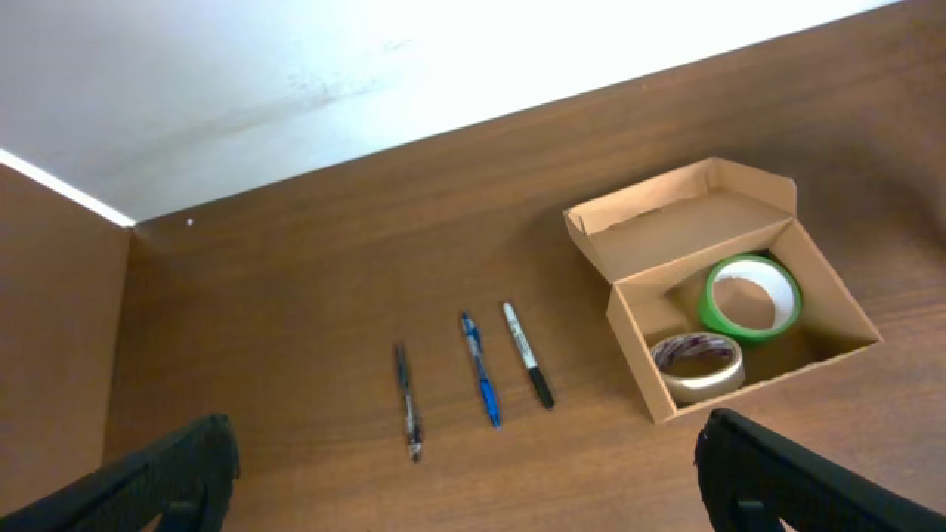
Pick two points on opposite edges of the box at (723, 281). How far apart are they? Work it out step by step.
True size ≈ 26.1 cm
Opposite edges: (674, 171), (769, 383)
Size in the image = √((769 − 674)² + (383 − 171)²) = 232 px
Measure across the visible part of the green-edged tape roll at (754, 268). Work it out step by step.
True size ≈ 9.3 cm
Opposite edges: (736, 338), (768, 258)
Size in the image = √((768 − 736)² + (338 − 258)²) = 86 px
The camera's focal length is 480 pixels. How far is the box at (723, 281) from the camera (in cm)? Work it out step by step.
Distance = focal length × true size ÷ size in the image = 480 × 26.1 ÷ 232 = 54.0 cm
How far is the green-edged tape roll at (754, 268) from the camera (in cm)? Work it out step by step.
Distance = focal length × true size ÷ size in the image = 480 × 9.3 ÷ 86 = 51.9 cm
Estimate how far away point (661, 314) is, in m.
0.555
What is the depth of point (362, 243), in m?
0.678
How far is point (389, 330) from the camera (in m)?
0.617
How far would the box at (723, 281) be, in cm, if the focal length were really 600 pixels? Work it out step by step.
Distance = focal length × true size ÷ size in the image = 600 × 26.1 ÷ 232 = 67.5 cm
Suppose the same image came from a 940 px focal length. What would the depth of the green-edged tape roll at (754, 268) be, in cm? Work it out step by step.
Distance = focal length × true size ÷ size in the image = 940 × 9.3 ÷ 86 = 101.7 cm
